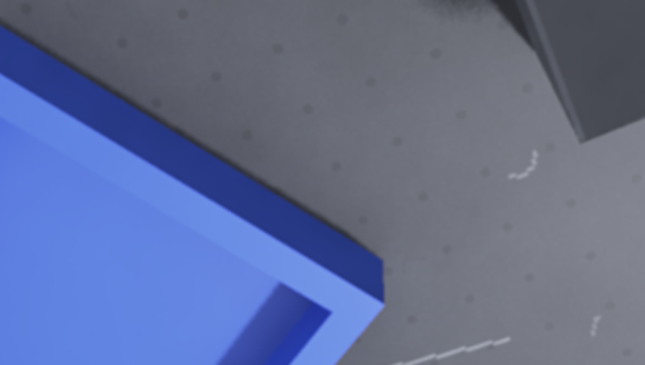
What depth would a depth sensor at the camera report for the tray at (83, 316)? Roughly is fine. Reply in plain English.

The distance between the lens and the tray at (83, 316) is 19 centimetres.

What depth would a depth sensor at the camera report for the spot at pixel (583, 147)? Roughly is fine. Reply in plain English.

The distance between the lens and the spot at pixel (583, 147) is 18 centimetres.

What depth would a depth sensor at the camera report for the spot at pixel (241, 15)? Roughly is fine. Reply in plain English.

The distance between the lens and the spot at pixel (241, 15) is 17 centimetres.

